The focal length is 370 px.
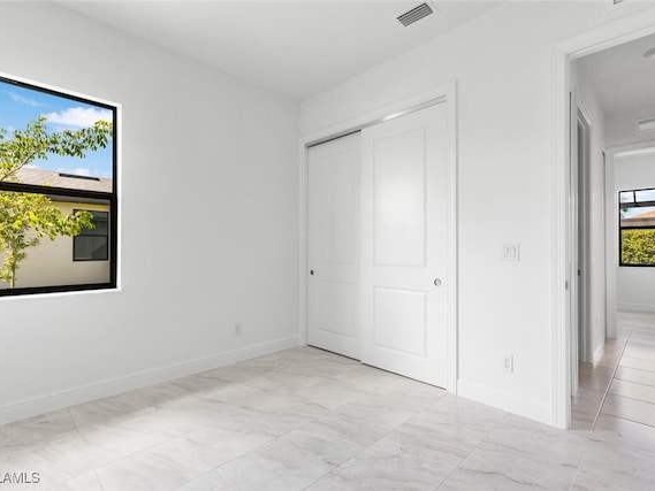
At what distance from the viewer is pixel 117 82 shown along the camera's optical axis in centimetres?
297

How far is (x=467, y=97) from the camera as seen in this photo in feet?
9.42

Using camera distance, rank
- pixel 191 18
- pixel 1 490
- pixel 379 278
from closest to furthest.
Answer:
1. pixel 1 490
2. pixel 191 18
3. pixel 379 278

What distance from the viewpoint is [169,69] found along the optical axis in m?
3.28

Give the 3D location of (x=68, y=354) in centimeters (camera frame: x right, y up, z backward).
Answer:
(-191, -81, -271)

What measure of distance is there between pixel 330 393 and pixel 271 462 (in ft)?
3.28

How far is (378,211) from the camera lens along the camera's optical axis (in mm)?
3591

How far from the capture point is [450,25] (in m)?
2.91

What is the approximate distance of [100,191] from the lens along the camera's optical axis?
9.61ft

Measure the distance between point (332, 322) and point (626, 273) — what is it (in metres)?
6.01

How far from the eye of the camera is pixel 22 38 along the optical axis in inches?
99.2

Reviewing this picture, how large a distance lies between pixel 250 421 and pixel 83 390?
135cm

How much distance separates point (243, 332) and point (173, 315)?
2.58ft

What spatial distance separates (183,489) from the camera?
1785 mm

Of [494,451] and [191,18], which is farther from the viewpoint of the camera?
[191,18]

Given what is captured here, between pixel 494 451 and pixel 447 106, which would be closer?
pixel 494 451

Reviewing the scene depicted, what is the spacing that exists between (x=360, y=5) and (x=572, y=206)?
2.13 metres

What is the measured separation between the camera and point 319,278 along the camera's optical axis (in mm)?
4254

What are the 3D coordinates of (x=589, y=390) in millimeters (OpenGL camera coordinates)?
(2142, -1184, -2997)

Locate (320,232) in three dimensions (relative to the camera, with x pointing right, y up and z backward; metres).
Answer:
(-0.08, 0.15, -4.23)

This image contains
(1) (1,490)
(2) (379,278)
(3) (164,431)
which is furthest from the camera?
(2) (379,278)

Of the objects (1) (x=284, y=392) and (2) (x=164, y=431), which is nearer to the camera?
(2) (x=164, y=431)

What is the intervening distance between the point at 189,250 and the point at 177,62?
171 cm
